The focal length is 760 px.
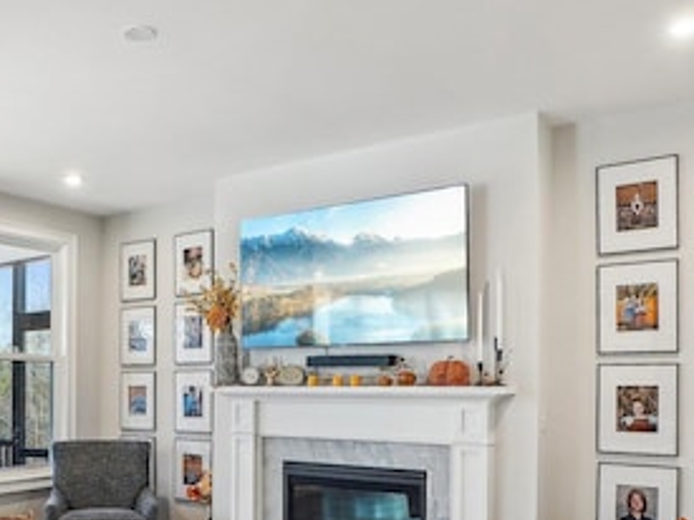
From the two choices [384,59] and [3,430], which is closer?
[384,59]

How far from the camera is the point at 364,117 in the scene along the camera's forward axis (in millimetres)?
3987

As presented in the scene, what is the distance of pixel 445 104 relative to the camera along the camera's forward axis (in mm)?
3897

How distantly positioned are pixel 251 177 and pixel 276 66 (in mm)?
1629

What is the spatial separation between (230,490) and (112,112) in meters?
2.41

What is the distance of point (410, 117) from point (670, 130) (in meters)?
1.18

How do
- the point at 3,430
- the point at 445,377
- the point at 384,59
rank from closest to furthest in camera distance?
the point at 384,59
the point at 445,377
the point at 3,430

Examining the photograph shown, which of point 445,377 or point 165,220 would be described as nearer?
point 445,377

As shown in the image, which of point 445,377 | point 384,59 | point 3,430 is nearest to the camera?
point 384,59

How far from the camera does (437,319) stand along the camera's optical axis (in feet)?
13.6

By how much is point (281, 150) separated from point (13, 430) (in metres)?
2.79

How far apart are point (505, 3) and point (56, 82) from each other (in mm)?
1798

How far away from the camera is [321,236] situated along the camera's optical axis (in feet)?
14.7

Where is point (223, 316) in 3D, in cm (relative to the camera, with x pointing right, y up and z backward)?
(-77, -35, -465)

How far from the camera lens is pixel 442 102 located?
12.7 ft

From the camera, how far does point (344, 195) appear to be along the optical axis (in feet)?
15.0

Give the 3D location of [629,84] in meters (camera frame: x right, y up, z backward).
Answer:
(1.16, 0.73, -3.81)

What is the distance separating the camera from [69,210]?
5.49 meters

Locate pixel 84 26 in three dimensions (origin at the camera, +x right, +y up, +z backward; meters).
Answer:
(-0.97, 0.86, -2.79)

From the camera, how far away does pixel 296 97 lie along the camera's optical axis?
3.65m

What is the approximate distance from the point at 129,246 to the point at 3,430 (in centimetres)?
167

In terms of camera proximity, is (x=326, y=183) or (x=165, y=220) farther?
(x=165, y=220)

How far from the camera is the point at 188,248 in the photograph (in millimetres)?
5325
